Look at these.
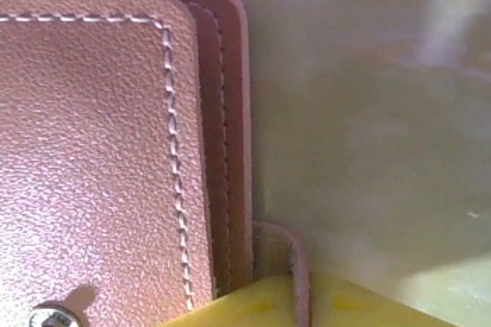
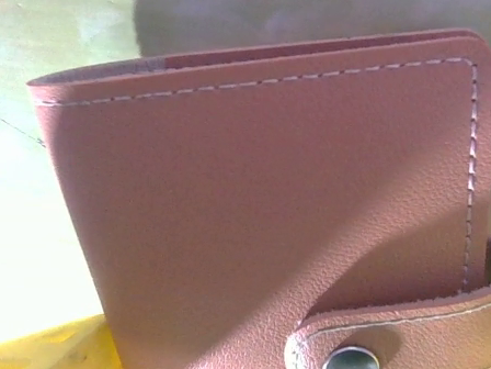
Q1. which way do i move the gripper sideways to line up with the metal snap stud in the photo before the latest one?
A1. Left.

